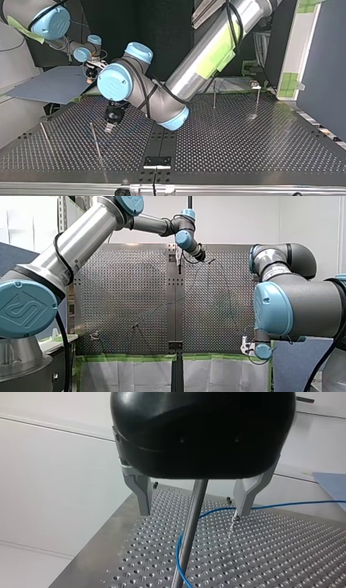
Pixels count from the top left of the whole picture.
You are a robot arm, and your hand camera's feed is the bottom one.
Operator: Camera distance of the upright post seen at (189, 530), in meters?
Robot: 0.235 m.
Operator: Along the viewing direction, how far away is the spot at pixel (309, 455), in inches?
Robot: I'd estimate 48.6 in.
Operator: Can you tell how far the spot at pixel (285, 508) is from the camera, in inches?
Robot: The depth is 46.0 in.
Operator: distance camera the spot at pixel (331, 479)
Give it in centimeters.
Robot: The spot at pixel (331, 479) sits about 113.3 cm away.
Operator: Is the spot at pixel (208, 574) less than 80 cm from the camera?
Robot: yes
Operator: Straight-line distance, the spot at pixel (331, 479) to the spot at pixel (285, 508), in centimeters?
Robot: roughly 23.9 cm
